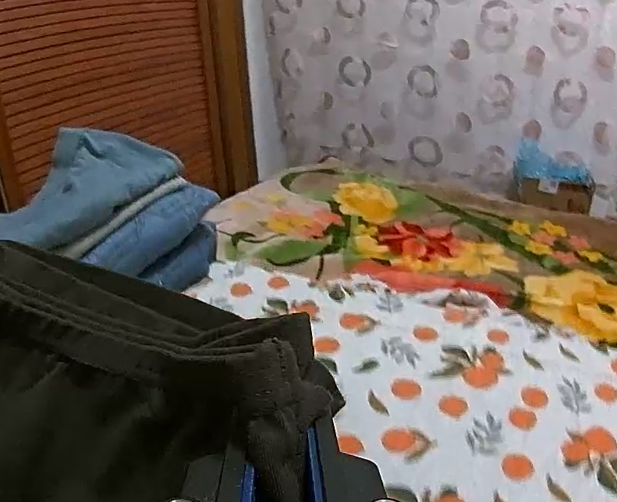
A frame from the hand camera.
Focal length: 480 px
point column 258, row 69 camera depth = 2.27 m
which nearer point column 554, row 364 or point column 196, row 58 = Point column 554, row 364
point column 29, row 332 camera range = 0.13 m
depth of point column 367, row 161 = 2.20 m
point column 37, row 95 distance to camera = 0.83 m
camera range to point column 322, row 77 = 2.14 m
